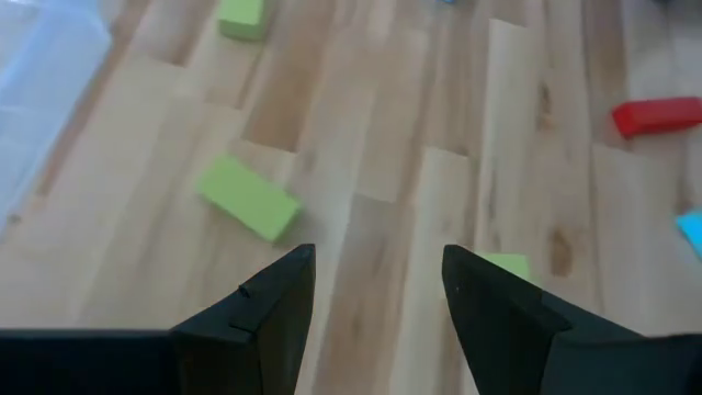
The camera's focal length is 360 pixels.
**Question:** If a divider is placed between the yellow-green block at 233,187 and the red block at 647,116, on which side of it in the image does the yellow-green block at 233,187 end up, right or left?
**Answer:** left

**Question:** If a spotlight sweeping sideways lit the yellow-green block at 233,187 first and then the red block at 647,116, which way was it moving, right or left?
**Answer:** right

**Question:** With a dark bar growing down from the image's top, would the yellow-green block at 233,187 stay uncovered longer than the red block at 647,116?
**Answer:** yes

